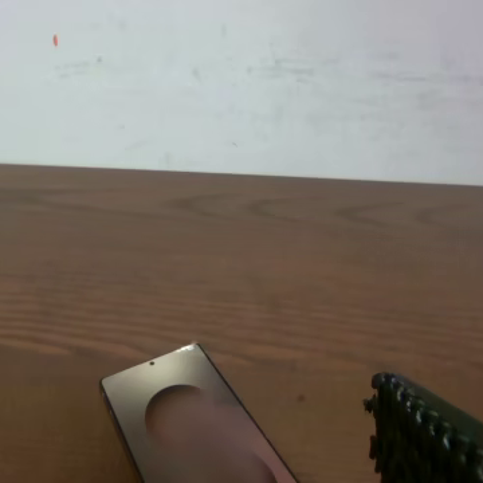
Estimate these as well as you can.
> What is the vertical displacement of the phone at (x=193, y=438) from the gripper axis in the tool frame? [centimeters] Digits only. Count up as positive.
-14.4
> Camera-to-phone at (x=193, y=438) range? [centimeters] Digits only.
25.6
